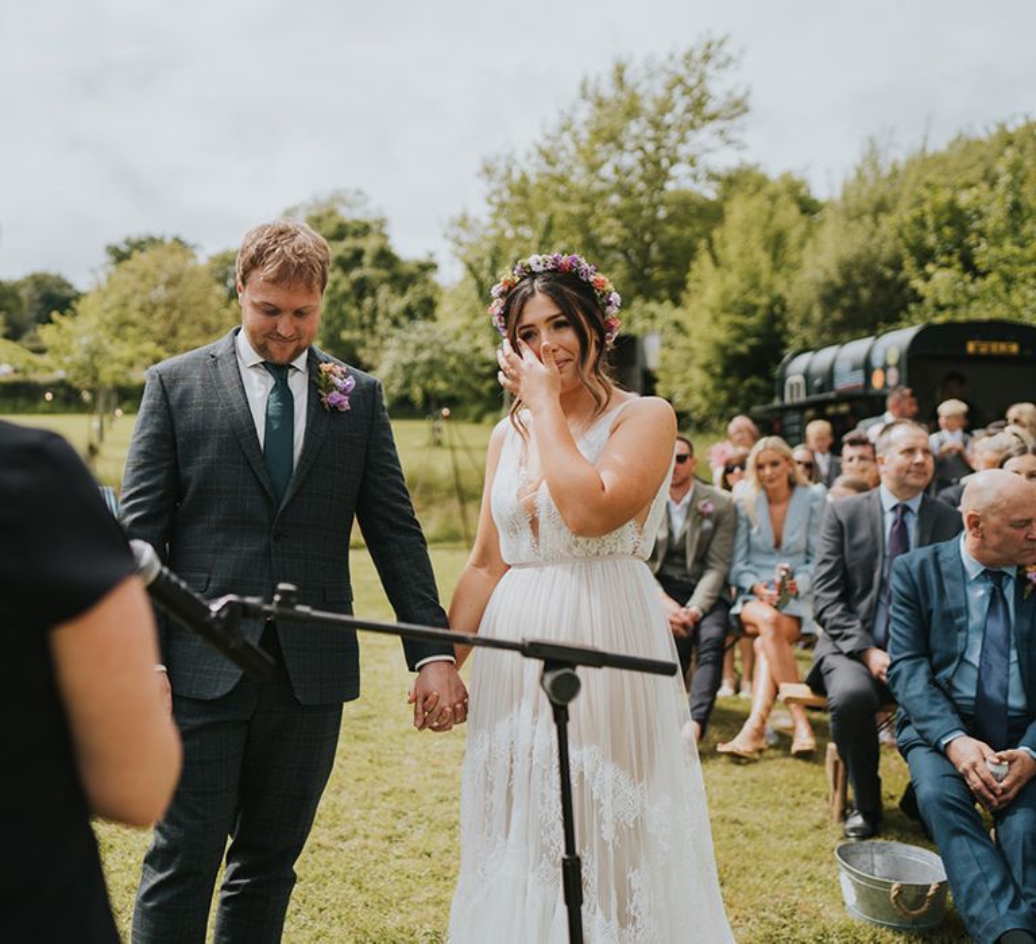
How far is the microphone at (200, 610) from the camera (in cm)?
142.8
